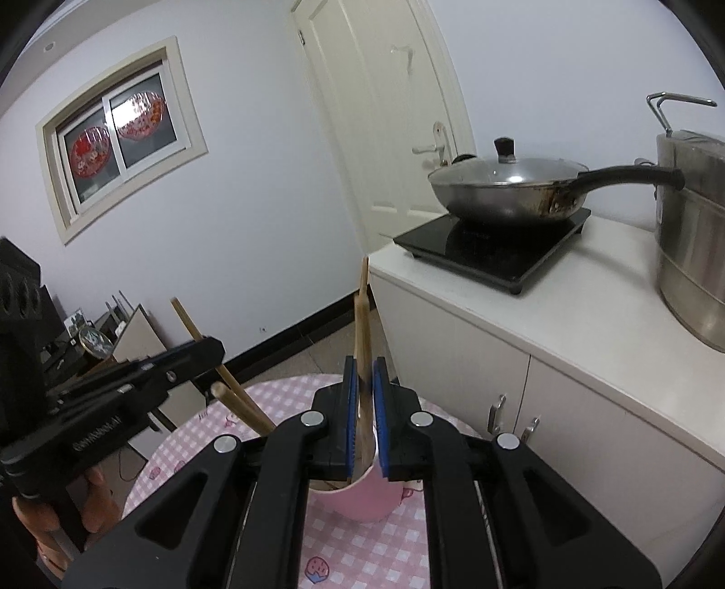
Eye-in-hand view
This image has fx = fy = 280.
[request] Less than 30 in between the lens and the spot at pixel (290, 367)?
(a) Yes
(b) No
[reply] b
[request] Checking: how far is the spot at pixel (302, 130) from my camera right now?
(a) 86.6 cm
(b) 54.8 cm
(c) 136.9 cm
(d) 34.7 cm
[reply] c
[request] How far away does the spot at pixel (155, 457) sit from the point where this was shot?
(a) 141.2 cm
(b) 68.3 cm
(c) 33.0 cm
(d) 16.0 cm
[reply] c
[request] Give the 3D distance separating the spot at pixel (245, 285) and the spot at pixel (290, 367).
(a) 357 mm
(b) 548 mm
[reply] b
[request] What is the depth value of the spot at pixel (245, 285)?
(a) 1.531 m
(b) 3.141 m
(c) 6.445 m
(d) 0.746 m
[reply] a
